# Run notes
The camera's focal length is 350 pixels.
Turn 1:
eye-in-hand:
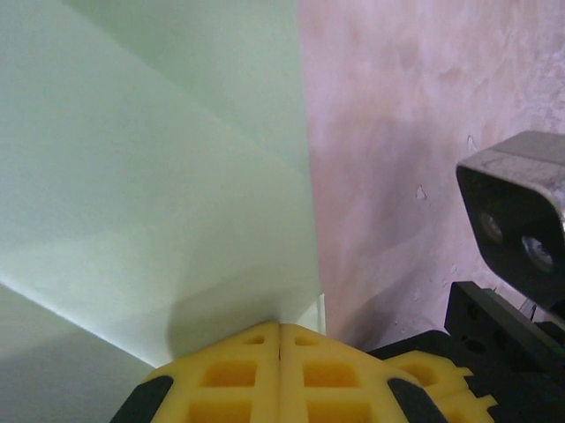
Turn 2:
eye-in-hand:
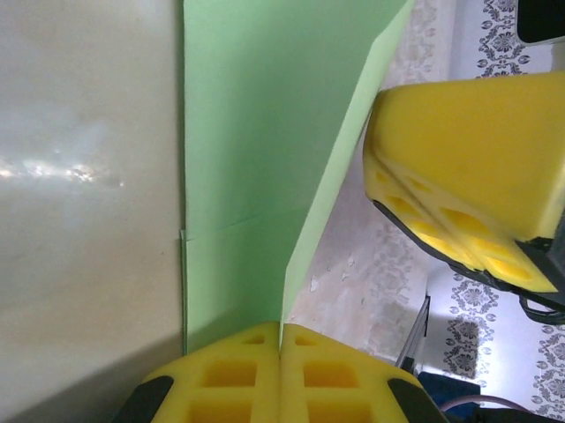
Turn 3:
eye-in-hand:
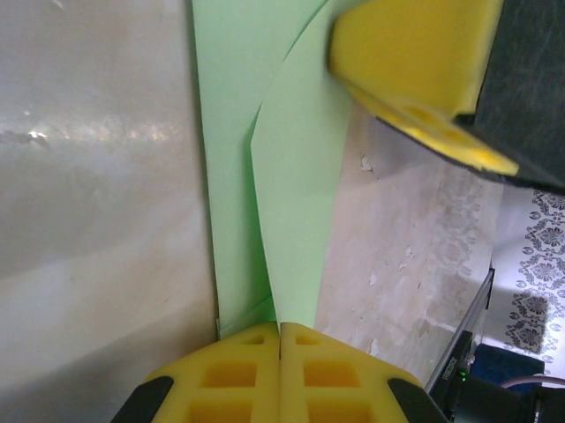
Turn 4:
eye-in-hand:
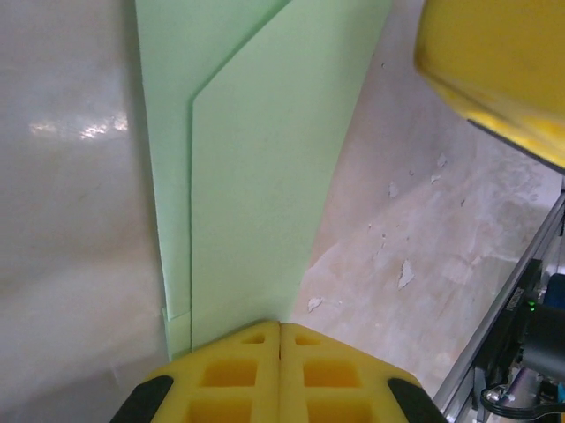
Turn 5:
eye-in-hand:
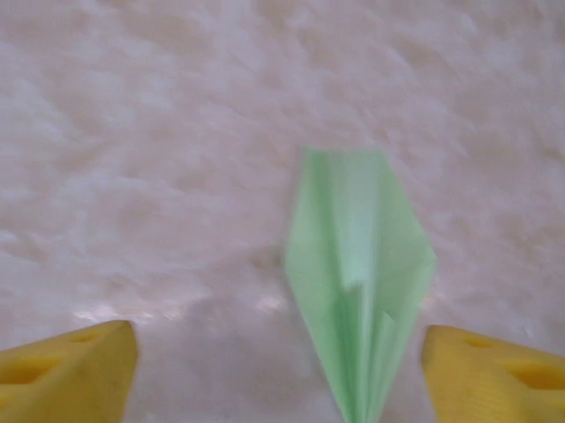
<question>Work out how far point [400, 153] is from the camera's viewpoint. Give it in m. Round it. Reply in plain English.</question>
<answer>0.28 metres, roughly.</answer>
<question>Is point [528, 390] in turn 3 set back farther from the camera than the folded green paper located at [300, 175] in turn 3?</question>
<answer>Yep</answer>
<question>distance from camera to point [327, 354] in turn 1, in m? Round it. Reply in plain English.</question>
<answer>About 0.07 metres.</answer>
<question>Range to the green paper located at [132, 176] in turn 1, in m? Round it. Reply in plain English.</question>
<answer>Around 0.06 metres.</answer>
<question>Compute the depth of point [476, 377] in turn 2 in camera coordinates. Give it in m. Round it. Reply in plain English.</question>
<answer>Around 0.60 metres.</answer>
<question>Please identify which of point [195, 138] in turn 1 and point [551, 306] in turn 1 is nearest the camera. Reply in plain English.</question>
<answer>Pretty sure it's point [195, 138] in turn 1.</answer>
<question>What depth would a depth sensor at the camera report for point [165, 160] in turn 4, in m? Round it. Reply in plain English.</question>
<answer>0.07 metres or so.</answer>
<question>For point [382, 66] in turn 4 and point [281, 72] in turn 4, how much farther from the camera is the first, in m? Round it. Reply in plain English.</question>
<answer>About 0.04 metres.</answer>
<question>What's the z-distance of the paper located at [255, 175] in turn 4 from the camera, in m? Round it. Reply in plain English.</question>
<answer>Approximately 0.08 metres.</answer>
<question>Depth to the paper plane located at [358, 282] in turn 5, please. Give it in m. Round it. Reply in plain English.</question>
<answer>Somewhere near 0.25 metres.</answer>
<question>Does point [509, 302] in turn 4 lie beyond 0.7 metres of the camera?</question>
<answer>Nope</answer>
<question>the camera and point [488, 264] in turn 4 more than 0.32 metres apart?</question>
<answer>Nope</answer>
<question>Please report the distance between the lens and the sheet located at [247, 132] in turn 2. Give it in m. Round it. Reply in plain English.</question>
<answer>Around 0.08 metres.</answer>
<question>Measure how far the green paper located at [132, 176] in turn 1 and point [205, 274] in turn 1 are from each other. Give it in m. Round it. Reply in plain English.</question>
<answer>The distance is about 0.03 metres.</answer>
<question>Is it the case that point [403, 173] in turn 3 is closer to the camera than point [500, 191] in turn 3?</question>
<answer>Yep</answer>
